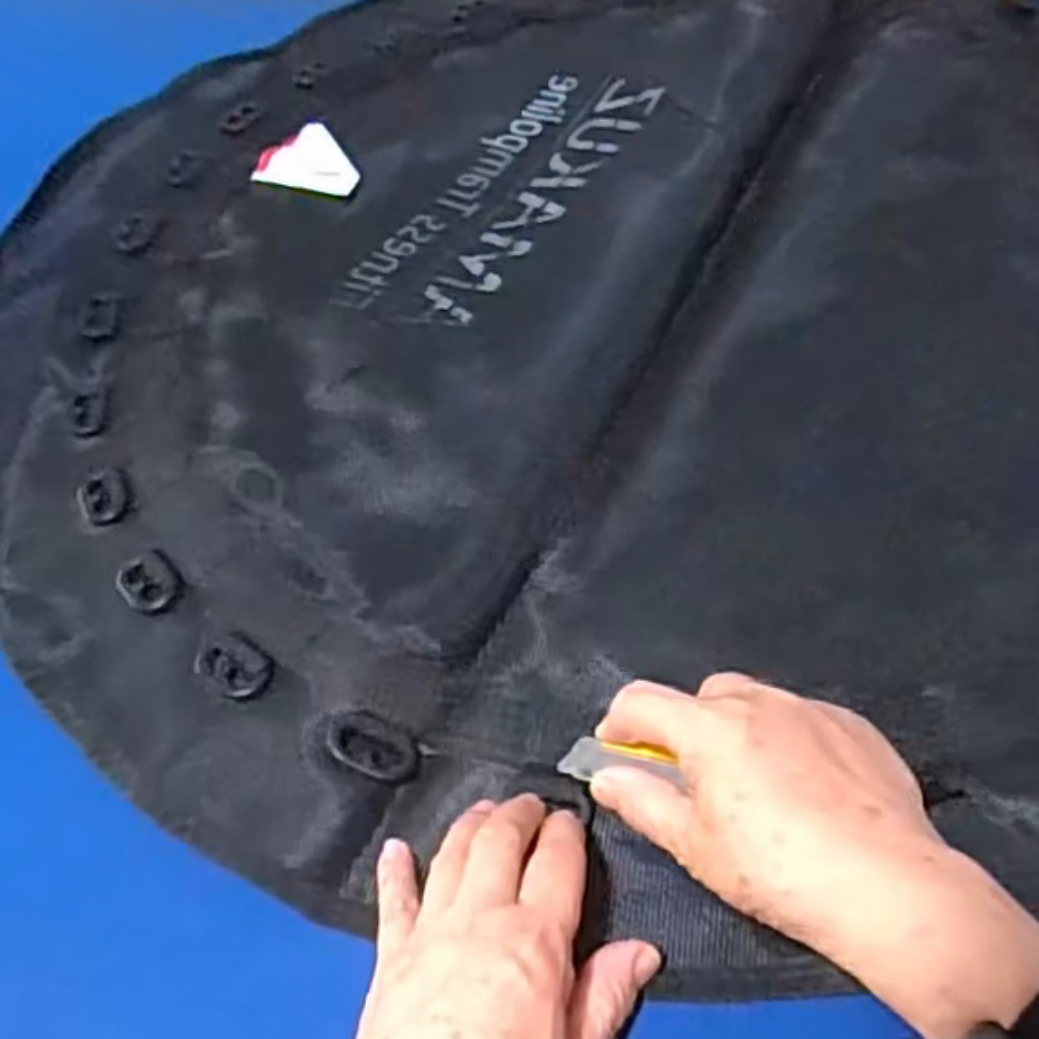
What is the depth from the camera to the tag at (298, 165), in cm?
81.8
